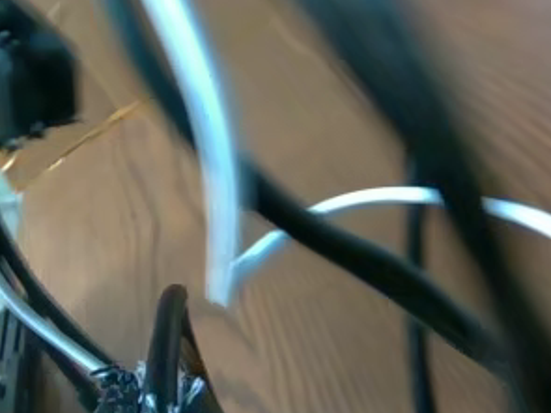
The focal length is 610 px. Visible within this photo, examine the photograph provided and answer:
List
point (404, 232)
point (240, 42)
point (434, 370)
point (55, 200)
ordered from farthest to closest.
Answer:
point (240, 42) → point (55, 200) → point (404, 232) → point (434, 370)

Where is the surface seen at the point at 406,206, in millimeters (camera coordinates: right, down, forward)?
(91, 0, 470)

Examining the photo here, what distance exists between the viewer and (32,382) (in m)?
0.515

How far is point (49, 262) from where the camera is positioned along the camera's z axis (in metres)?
0.684

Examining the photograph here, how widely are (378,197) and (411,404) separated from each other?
0.182 metres

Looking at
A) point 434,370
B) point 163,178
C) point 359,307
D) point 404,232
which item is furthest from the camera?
point 163,178

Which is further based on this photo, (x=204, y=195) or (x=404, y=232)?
(x=204, y=195)

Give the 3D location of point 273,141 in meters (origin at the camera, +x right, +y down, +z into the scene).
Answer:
(-0.004, -0.067, 0.634)

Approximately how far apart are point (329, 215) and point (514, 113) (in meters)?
0.151

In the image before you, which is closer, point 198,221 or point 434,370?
point 434,370

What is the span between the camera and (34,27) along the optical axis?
4.38 inches

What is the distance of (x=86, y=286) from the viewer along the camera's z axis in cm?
60.3

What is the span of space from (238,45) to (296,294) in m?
0.525

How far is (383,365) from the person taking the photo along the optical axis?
14.79 inches

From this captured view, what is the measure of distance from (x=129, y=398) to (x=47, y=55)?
0.064 meters

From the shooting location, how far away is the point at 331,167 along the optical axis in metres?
0.551

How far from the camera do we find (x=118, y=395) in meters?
0.085

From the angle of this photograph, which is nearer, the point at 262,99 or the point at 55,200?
the point at 262,99

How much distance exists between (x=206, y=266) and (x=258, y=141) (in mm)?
175

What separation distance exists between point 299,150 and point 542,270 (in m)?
0.266

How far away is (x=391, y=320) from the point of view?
0.398m

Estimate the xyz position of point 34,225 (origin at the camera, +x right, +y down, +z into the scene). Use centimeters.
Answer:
(-32.9, 2.5, 78.7)

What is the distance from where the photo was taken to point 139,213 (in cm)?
66.1
